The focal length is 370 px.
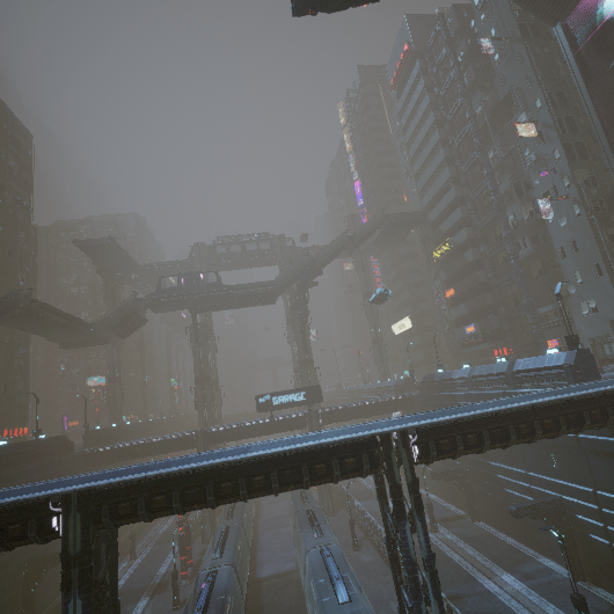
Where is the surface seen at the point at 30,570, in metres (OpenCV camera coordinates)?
(-22.09, 21.07, 30.28)

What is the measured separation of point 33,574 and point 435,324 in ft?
213

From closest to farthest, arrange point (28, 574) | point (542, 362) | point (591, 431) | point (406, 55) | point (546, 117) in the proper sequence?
point (591, 431) → point (542, 362) → point (28, 574) → point (546, 117) → point (406, 55)

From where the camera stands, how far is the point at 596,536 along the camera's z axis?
73.3ft

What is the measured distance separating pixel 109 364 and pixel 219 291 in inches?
1074

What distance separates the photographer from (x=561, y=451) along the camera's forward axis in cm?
2435

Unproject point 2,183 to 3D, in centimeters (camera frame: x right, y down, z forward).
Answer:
(-4231, -1724, 5201)

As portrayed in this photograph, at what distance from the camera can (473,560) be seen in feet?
92.9

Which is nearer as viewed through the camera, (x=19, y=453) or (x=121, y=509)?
(x=121, y=509)

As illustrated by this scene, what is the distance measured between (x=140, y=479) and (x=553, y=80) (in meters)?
48.6

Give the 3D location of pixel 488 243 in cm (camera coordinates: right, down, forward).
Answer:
(2370, -828, 4792)

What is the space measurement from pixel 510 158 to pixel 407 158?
24635mm

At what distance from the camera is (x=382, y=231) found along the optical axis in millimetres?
63468

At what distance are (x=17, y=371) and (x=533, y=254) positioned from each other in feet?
208

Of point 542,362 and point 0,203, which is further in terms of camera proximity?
point 0,203

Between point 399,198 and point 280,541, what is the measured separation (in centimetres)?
6428

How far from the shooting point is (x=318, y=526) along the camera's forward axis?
2585 cm

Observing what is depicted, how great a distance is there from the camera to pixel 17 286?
50.2 metres

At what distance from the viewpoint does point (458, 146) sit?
4904cm

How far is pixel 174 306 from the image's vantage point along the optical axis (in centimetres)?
5327

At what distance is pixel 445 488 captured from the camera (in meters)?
42.0

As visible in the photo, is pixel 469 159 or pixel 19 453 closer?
pixel 19 453

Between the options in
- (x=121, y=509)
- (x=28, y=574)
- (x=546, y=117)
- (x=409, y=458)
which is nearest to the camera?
(x=121, y=509)
